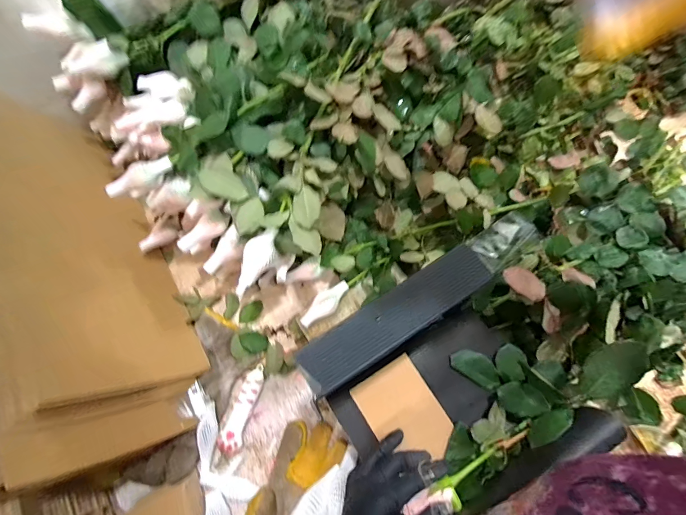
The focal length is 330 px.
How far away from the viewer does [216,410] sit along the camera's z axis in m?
0.474

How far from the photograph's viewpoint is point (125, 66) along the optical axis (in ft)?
1.660

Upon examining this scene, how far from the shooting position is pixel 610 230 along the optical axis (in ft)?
1.429

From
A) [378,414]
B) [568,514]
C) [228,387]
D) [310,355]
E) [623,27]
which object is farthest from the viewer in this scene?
[228,387]

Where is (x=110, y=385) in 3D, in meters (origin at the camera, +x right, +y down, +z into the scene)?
(-0.288, 0.158, 0.404)

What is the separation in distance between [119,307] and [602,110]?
960mm

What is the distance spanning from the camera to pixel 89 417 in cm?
37.3

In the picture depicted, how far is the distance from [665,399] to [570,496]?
1.401 feet

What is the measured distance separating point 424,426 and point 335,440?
0.150m

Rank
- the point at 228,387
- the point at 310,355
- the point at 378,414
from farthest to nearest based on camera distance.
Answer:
the point at 228,387, the point at 378,414, the point at 310,355

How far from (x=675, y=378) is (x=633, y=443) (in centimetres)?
11.7

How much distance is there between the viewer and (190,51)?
49.6cm

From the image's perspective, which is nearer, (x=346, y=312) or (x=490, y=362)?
(x=490, y=362)

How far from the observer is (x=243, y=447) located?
0.464 meters

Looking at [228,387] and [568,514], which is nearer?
[568,514]

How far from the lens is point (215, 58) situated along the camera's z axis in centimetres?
50.3

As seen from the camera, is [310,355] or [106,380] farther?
[106,380]

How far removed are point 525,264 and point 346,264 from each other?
24.2 cm

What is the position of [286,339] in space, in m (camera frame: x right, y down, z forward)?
(-0.090, 0.131, 0.524)

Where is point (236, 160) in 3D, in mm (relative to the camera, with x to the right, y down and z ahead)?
(-143, -130, 441)

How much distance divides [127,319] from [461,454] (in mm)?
472

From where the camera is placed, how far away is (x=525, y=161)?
61.5 centimetres

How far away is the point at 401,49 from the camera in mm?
474
